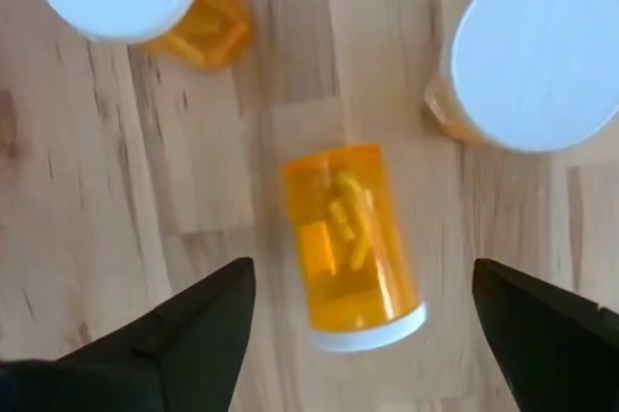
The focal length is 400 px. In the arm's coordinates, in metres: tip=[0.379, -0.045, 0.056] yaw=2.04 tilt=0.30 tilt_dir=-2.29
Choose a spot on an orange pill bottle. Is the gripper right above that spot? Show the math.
Orange pill bottle: pixel (367, 309)
Spot straight below the gripper: (370, 255)
Error right in the picture ≈ -0.001 m
Error up in the picture ≈ -0.017 m
Picture right, in the arm's axes = (cos(yaw), sin(yaw)) = (cos(2.04), sin(2.04)) = (-0.452, 0.892)
Picture up, in the arm's axes = (-sin(yaw), cos(yaw)) = (-0.892, -0.452)
Move = error right × picture right + error up × picture up = -0.001 × (-0.452, 0.892) + (-0.017) × (-0.892, -0.452) = (0.016, 0.007) m
Goal = tip + move = (0.379, -0.045) + (0.016, 0.007) = (0.395, -0.038) m
Length of the move = √(0.016² + 0.007²) = 0.017 m
Lined up (within 0.02 m)? 0.017 < 0.02, so yes
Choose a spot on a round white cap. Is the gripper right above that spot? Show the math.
Round white cap: pixel (546, 46)
Spot straight below the gripper: (370, 255)
Error right in the picture ≈ 0.043 m
Error up in the picture ≈ 0.058 m
Picture right, in the arm's axes = (cos(yaw), sin(yaw)) = (cos(2.04), sin(2.04)) = (-0.452, 0.892)
Picture up, in the arm's axes = (-sin(yaw), cos(yaw)) = (-0.892, -0.452)
Move = error right × picture right + error up × picture up = 0.043 × (-0.452, 0.892) + 0.058 × (-0.892, -0.452) = (-0.071, 0.012) m
Goal = tip + move = (0.379, -0.045) + (-0.071, 0.012) = (0.308, -0.033) m
Length of the move = √((-0.071)² + 0.012²) = 0.072 m
Lined up (within 0.02 m)? 0.072 ≥ 0.02, so no
